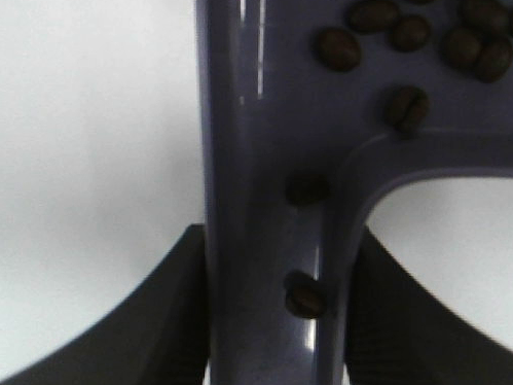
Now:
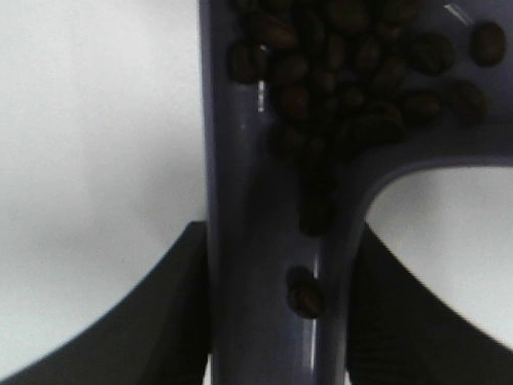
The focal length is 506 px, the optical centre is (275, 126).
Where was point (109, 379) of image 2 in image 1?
on the gripper
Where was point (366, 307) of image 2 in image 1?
on the gripper
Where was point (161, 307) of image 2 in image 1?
on the gripper
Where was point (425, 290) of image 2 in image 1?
on the gripper
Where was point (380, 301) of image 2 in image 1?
on the gripper
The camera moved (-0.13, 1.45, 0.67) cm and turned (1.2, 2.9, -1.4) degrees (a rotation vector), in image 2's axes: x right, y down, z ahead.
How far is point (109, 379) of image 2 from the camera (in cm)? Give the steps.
Match in image 1: it moves with the camera, so can't triangulate
Depth ≈ 6.2 cm
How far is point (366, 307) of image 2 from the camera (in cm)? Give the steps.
Match in image 1: it moves with the camera, so can't triangulate
Depth ≈ 9.3 cm
